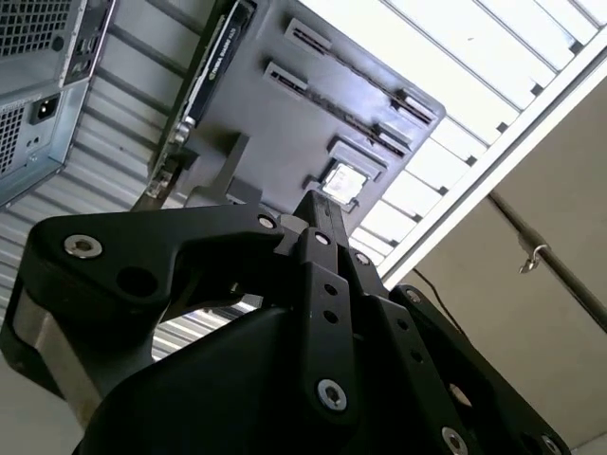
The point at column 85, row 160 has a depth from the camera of 37.2 centimeters.
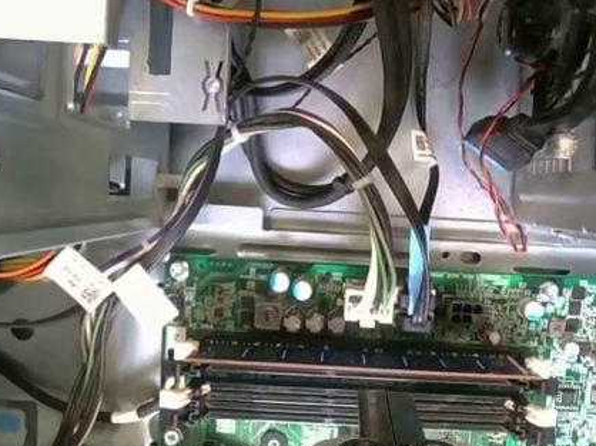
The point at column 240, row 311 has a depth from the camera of 24.2 centimeters.
